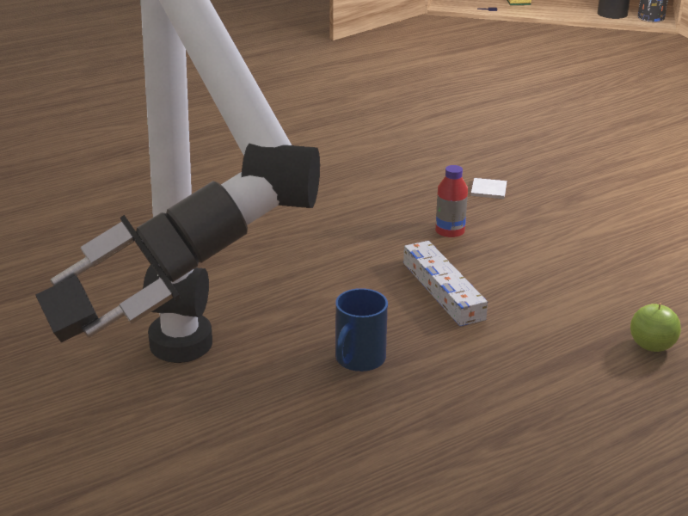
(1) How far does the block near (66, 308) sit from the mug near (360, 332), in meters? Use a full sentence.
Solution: The mug near (360, 332) and the block near (66, 308) are 0.50 m apart.
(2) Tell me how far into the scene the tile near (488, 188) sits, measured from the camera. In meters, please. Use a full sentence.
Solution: In camera coordinates, the tile near (488, 188) has a depth of 2.03 m.
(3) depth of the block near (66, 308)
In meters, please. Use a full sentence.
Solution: The depth of the block near (66, 308) is 1.14 m.
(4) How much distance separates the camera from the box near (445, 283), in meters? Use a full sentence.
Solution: Looking through the camera, the box near (445, 283) is about 1.68 m away.
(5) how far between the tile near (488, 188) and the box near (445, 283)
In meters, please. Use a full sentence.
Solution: The vector from the tile near (488, 188) to the box near (445, 283) has a length of 0.41 m.
